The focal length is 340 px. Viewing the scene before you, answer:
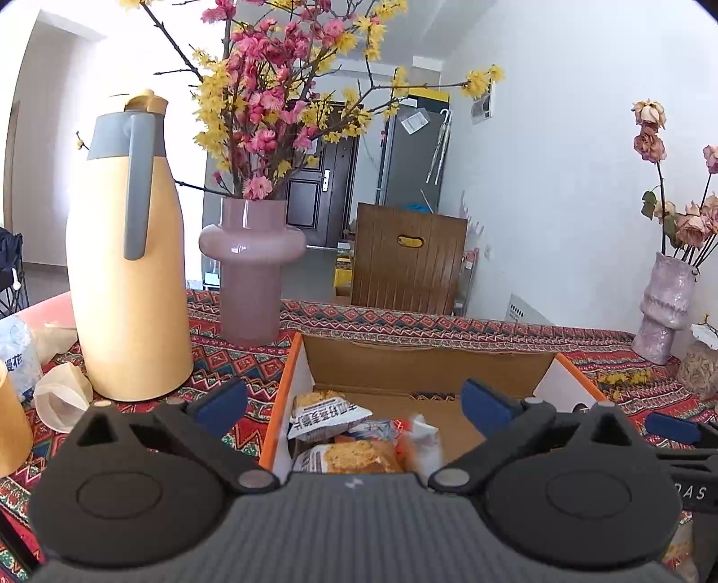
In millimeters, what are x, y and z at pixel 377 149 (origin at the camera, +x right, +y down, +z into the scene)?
(297, -1989, 4134)

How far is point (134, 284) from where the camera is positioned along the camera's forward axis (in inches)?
10.11

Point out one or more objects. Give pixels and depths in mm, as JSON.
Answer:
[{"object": "snacks", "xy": [355, 455], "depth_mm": 215}, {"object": "cardboard box", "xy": [426, 359], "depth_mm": 369}, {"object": "tall yellow flask", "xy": [128, 278], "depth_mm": 251}]

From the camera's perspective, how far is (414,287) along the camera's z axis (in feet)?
3.930

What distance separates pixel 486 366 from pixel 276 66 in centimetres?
41.1

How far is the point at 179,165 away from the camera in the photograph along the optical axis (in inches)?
90.05

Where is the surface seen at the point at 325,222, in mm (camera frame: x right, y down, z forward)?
(-423, -1076, 4630)

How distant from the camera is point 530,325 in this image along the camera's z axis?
66.6 cm

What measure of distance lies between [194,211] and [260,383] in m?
2.526

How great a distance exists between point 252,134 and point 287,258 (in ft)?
0.546

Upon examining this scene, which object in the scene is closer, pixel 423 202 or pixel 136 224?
pixel 136 224

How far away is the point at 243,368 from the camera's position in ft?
1.289

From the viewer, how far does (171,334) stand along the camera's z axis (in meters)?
0.310

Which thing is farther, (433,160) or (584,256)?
(433,160)

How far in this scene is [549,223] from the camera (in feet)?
4.124

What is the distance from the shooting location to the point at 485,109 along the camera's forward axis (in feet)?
6.132

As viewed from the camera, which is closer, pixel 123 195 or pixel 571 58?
pixel 123 195

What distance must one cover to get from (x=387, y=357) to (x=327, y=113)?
323 millimetres
